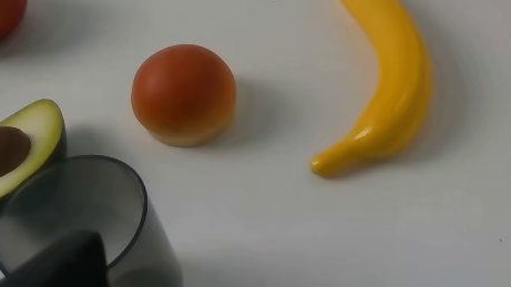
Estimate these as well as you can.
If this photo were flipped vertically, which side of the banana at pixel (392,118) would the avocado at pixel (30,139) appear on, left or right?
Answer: left
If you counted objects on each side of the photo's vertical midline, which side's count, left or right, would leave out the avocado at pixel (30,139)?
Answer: right
